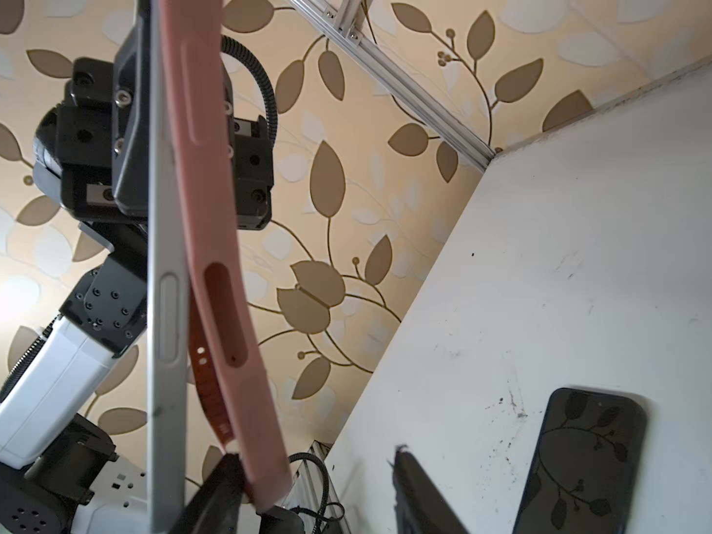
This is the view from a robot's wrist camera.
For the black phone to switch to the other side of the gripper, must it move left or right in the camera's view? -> left
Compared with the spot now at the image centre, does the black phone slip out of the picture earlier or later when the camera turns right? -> later
